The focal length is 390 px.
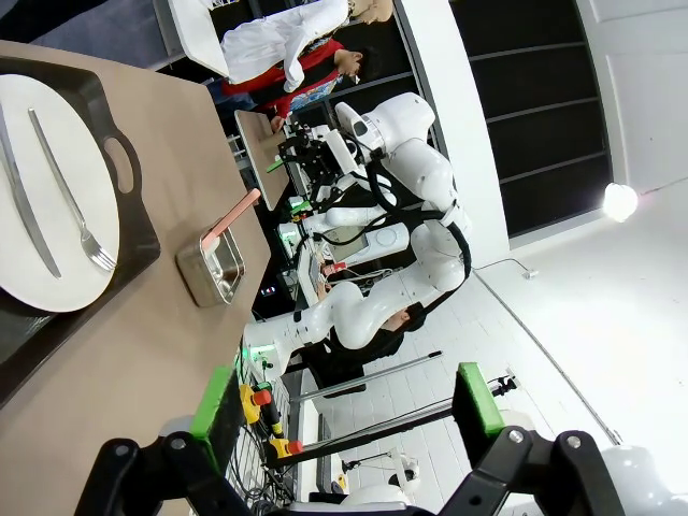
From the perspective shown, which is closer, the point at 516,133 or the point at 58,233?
the point at 58,233

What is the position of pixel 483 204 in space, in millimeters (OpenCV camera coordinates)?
(1808, -764, 4787)

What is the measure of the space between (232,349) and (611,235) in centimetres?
527.6

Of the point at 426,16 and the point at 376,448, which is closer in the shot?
the point at 376,448

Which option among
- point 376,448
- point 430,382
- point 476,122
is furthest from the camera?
point 476,122

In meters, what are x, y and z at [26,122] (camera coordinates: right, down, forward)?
(-0.327, -0.147, 0.289)

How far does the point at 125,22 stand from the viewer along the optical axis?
1697mm

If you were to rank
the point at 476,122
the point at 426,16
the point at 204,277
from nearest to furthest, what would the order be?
1. the point at 204,277
2. the point at 426,16
3. the point at 476,122

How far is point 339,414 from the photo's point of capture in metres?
3.499

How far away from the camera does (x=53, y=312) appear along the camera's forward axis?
0.991 ft

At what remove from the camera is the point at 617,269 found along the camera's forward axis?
3722 mm

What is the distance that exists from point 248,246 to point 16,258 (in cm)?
80.0

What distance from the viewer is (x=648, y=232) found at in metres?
4.007

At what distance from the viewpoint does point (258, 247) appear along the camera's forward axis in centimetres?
114.7

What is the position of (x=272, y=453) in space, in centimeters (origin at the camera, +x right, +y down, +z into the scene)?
(-20.0, 53.7, 101.2)

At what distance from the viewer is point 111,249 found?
0.400 meters

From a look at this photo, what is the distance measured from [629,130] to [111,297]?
5.869 m

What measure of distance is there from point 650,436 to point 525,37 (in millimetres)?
4726

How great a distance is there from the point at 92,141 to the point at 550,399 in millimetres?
3298

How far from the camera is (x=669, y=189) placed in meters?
3.638

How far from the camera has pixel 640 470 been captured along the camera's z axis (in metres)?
0.494

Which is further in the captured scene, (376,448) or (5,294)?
(376,448)

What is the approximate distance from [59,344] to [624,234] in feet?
18.407
